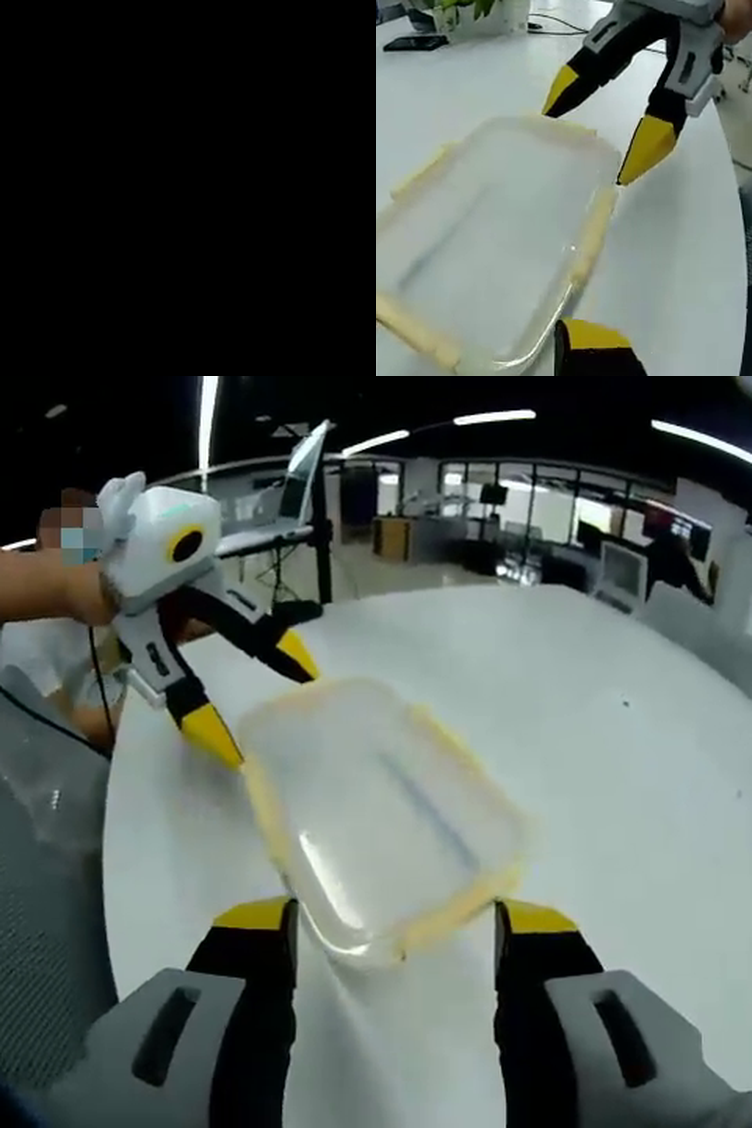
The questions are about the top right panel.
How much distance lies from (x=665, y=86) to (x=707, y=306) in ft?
0.527

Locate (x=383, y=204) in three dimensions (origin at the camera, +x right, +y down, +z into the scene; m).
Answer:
(-0.157, 0.015, 0.227)

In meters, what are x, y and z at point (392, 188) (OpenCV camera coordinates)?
(-0.158, 0.001, 0.242)

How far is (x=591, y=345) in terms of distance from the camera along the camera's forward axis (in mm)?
92

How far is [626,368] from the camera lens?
0.261 ft

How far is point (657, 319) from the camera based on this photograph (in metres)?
0.190

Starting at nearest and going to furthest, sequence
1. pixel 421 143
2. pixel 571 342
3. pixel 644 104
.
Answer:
1. pixel 571 342
2. pixel 421 143
3. pixel 644 104

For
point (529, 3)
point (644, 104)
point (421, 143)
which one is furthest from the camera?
point (529, 3)

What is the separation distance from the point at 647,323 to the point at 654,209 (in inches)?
4.40

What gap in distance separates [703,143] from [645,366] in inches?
12.03

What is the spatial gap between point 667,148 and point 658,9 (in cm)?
10.4

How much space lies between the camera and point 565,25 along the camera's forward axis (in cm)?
82.1

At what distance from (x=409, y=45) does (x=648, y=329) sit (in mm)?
726

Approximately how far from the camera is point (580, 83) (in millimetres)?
215

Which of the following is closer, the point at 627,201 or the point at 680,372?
the point at 680,372

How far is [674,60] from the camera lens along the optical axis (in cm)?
17.9

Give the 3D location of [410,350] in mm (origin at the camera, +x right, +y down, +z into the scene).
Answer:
(-84, 100, 141)

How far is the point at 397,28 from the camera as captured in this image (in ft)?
2.621

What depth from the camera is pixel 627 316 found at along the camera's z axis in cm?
19.0

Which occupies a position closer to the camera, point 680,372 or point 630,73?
point 680,372

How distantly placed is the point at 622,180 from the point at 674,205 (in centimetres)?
12.3

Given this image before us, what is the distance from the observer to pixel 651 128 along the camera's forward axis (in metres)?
0.173
